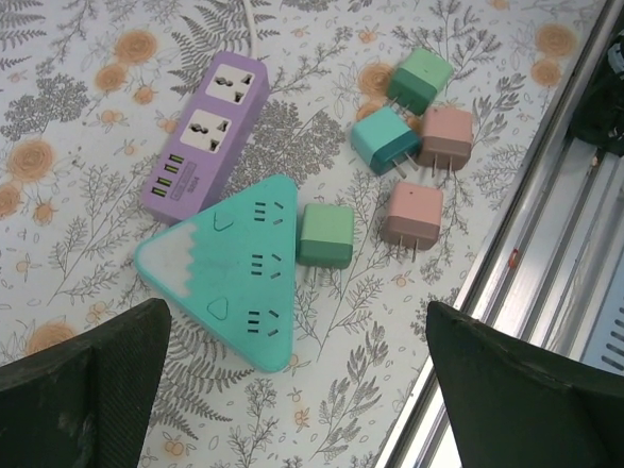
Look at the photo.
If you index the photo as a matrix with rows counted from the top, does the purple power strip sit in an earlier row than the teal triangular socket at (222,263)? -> yes
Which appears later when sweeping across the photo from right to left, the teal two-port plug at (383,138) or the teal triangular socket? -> the teal triangular socket
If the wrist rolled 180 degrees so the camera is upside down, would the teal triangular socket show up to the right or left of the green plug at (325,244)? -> right
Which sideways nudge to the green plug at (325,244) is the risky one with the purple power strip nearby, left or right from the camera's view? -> left
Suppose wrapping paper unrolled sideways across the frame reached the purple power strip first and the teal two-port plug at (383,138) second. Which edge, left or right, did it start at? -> left
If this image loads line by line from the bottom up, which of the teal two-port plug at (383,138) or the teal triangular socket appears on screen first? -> the teal triangular socket
